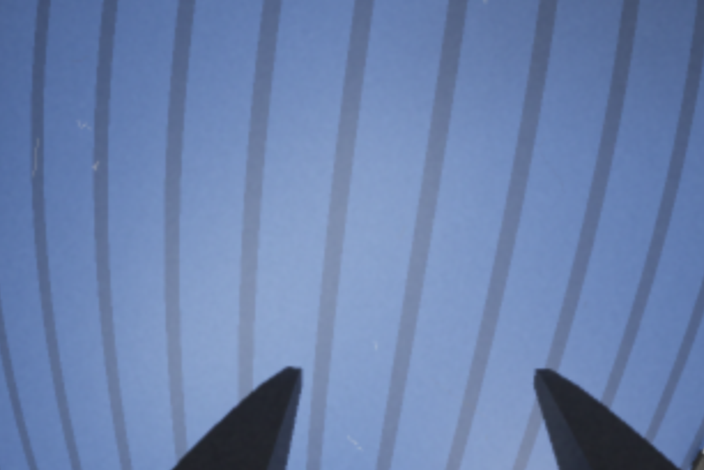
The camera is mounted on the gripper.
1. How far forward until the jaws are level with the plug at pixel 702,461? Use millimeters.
97 mm
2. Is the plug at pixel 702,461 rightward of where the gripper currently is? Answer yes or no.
yes
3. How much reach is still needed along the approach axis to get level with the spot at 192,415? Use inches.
4.1 in
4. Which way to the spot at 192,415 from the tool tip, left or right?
left
